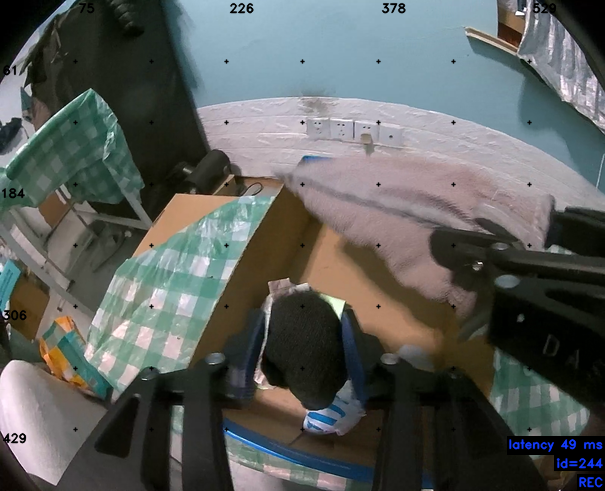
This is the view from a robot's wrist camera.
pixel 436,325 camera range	24.1 cm.
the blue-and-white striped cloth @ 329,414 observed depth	16.7 cm.
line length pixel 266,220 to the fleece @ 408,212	15.5 cm.
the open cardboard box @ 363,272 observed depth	30.0 cm.
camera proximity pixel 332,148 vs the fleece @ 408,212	The fleece @ 408,212.
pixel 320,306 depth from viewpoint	11.0 cm.
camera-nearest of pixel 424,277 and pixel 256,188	Pixel 424,277.
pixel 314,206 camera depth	14.9 cm.
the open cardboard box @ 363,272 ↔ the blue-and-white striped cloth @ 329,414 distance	18.6 cm.
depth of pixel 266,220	23.5 cm.
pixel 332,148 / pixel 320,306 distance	80.5 cm.
